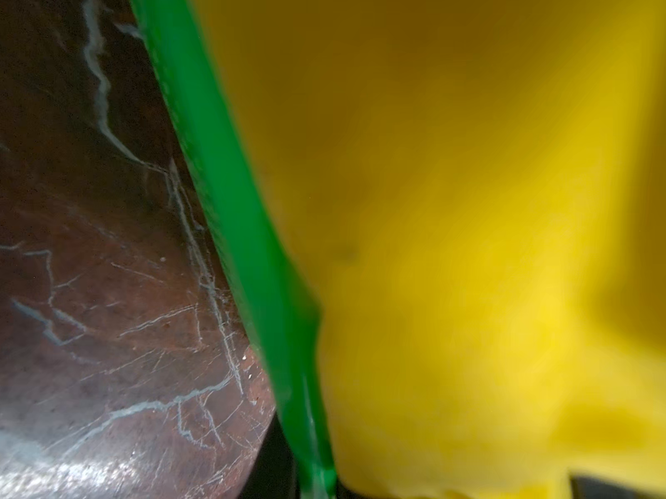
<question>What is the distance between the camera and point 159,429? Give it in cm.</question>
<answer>14 cm.</answer>
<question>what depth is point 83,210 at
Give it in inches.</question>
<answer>4 in.</answer>
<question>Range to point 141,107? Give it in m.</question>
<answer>0.11 m.</answer>
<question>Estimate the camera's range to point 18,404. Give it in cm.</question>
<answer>9 cm.</answer>
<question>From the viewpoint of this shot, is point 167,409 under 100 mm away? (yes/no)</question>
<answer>No.</answer>
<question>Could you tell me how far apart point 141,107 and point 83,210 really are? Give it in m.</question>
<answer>0.04 m.</answer>
